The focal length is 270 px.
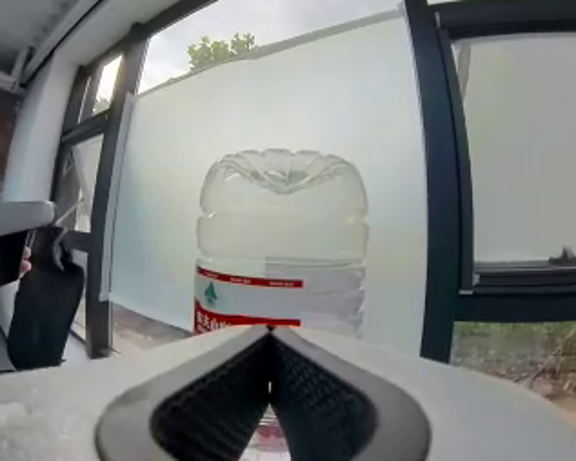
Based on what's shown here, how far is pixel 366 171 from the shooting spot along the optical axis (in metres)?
0.83

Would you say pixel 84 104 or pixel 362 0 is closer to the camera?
pixel 362 0

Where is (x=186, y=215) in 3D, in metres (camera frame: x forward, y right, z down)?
(1.171, -0.451, -0.063)

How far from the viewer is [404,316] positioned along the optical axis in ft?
2.50

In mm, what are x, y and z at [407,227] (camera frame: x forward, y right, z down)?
(768, 348, -3)

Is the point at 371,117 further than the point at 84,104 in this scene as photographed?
No

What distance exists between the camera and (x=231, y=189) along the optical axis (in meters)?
0.30

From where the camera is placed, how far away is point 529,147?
0.60 meters

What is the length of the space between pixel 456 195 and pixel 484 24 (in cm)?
53.7

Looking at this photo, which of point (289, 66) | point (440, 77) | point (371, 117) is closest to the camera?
point (440, 77)

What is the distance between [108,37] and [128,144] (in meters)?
0.95

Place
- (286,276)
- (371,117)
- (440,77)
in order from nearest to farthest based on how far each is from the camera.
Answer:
(286,276) < (440,77) < (371,117)

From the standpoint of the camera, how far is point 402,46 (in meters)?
0.76

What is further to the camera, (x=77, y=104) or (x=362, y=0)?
(x=77, y=104)

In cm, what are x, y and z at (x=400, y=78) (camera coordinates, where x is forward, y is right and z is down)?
(77.1, 37.1, -48.0)

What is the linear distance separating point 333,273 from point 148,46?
195.4 centimetres

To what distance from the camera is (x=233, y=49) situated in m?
1.09

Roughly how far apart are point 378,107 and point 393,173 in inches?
8.74

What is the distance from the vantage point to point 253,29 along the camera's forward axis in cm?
104.7

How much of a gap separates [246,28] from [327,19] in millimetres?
420

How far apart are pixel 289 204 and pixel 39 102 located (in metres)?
2.56

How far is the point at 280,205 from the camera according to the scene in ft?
0.96

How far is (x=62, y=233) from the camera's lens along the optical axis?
0.89m
